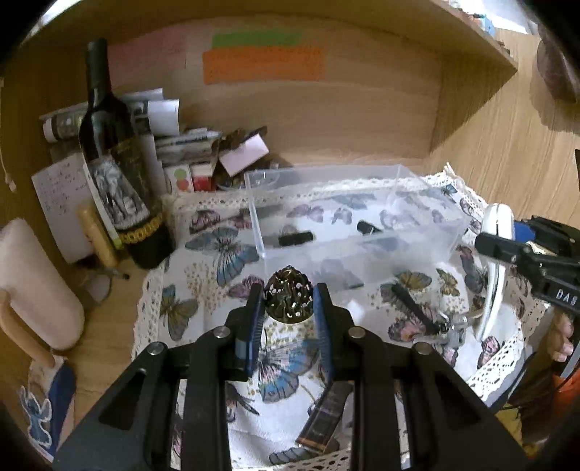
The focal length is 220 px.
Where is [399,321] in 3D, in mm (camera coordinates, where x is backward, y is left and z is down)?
(-195, -111, 89)

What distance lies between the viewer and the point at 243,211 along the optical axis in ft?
1.057

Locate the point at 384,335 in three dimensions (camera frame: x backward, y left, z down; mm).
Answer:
(-185, -91, 97)

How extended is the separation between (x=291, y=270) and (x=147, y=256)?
212mm

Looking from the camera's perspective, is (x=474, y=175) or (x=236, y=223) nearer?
(x=236, y=223)

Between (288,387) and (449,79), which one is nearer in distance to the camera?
(288,387)

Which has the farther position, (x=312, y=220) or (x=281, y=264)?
(x=312, y=220)

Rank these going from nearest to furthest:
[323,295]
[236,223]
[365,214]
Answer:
[323,295], [236,223], [365,214]

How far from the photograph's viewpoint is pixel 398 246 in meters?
0.204

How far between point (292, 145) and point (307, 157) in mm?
41

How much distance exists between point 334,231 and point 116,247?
31.8 cm

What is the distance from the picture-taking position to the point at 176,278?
9.12 inches

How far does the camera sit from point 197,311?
0.201 metres

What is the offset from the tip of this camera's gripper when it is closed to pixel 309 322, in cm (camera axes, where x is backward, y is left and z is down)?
(-6.5, -1.8, 4.8)

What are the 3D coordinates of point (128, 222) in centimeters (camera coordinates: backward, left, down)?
(-20.1, 18.0, -1.3)

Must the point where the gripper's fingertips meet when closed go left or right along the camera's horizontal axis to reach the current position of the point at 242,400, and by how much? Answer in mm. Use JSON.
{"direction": "left", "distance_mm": 38}

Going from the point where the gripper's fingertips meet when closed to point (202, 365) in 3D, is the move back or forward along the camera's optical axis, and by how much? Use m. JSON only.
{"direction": "back", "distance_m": 0.072}

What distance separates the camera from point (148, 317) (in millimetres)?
190

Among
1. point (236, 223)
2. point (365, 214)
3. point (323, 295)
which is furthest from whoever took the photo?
point (365, 214)

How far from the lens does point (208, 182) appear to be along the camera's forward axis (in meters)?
0.292

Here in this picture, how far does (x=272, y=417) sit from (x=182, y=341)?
0.345 ft

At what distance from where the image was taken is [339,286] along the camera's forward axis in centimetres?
22.3

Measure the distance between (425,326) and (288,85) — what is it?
16.02 inches

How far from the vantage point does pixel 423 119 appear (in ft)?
1.360

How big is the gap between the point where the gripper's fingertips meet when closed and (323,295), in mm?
30

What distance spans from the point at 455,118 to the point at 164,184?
23.22 inches

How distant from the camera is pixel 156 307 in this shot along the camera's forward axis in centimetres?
20.1
